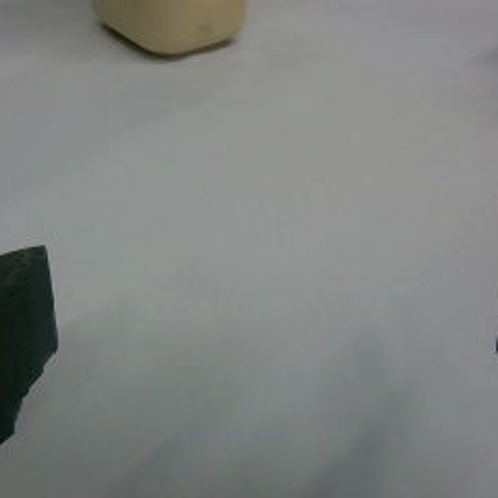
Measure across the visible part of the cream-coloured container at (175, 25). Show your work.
True span ≈ 8.4 cm
Edges: (111, 28), (241, 28)
Span in the image = 241 - 111 = 130 px
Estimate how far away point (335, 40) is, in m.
0.339
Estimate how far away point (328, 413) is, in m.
0.137
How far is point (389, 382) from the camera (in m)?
0.147
